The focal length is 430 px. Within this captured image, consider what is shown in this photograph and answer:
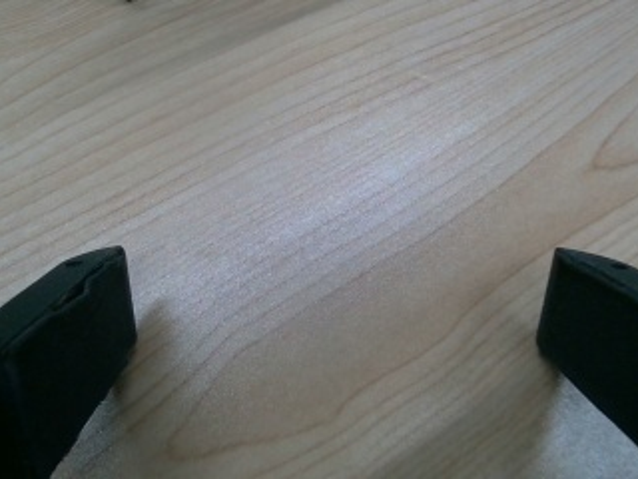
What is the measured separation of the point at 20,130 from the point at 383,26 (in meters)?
0.118

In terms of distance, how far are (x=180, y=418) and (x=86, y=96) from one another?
0.098m

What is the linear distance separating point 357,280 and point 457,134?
5.5 centimetres

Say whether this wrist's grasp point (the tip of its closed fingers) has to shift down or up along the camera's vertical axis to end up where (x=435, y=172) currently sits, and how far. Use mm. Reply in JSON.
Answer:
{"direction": "up", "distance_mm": 26}

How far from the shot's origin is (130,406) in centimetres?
8.9

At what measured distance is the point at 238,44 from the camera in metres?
0.139

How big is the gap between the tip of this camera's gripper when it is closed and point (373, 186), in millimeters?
25

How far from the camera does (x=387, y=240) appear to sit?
11.0cm

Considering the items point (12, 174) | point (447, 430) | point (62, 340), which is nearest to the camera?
point (62, 340)

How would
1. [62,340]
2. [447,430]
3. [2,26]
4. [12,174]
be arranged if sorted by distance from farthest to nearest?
[2,26] > [12,174] > [447,430] > [62,340]

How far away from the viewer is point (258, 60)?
0.447ft

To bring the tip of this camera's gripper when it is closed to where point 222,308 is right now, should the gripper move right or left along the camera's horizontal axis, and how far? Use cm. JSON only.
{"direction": "left", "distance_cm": 2.5}

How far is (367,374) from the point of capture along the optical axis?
0.311 ft

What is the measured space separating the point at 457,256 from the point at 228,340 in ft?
0.193

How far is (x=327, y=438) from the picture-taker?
0.088 meters

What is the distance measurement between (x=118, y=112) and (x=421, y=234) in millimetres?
93

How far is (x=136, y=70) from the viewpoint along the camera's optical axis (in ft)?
0.433

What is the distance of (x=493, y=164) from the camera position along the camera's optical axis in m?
0.122

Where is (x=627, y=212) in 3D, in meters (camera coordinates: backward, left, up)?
(-0.118, -0.080, 0.007)

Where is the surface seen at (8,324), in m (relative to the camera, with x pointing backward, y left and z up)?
(-0.058, 0.043, -0.012)

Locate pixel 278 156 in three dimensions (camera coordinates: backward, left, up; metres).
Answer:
(-0.120, 0.011, 0.023)

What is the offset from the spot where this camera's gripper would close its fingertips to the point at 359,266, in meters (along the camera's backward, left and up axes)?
(0.008, -0.008, 0.001)

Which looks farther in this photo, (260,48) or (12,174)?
(260,48)

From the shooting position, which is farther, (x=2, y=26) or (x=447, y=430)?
(x=2, y=26)

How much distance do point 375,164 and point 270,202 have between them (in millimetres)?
31

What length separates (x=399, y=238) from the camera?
11.0 cm

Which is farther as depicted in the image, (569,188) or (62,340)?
(569,188)
